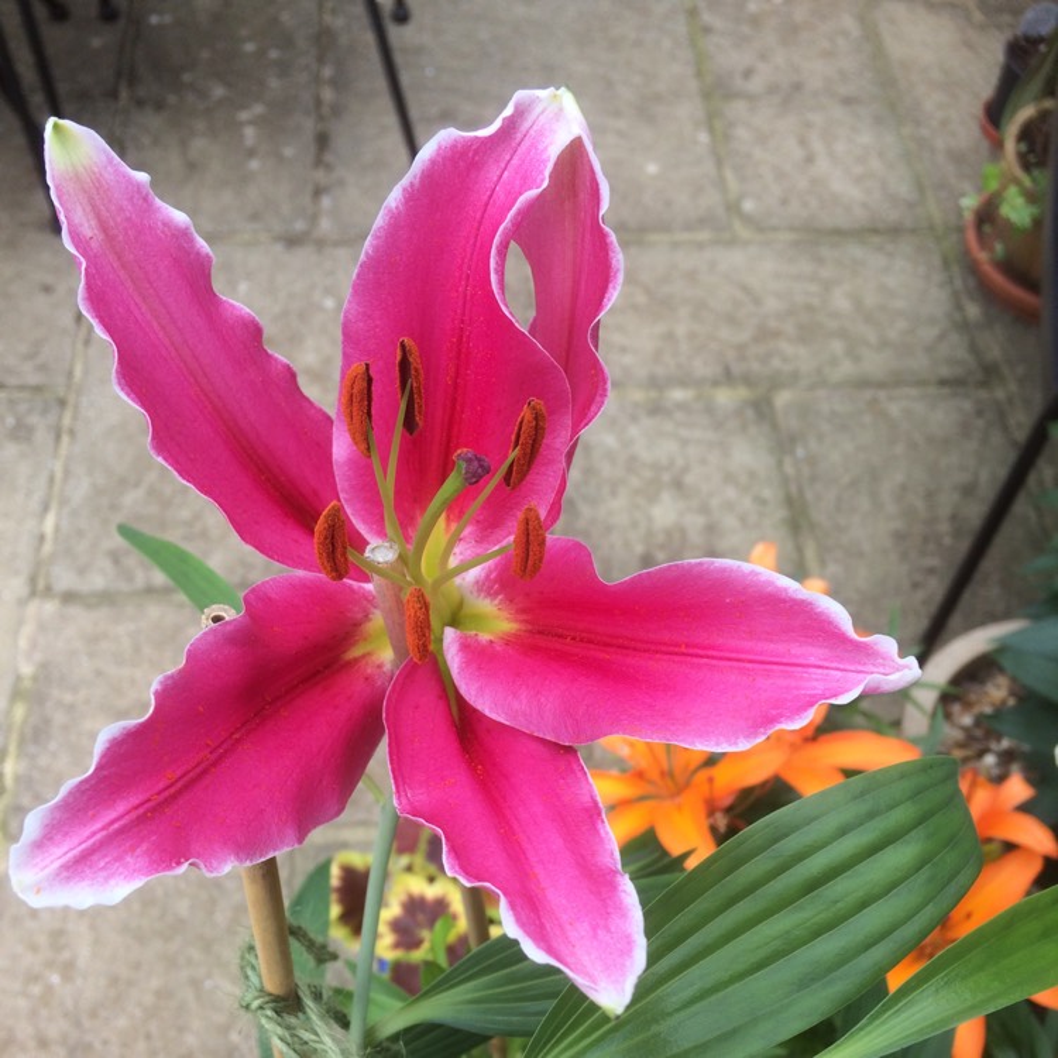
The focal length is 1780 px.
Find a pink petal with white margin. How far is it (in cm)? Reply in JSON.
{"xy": [660, 652], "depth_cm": 39.5}
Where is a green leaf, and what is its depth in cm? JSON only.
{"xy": [483, 995], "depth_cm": 44.6}
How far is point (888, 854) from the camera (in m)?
0.401
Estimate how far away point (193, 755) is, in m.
0.374
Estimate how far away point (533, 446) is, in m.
0.393
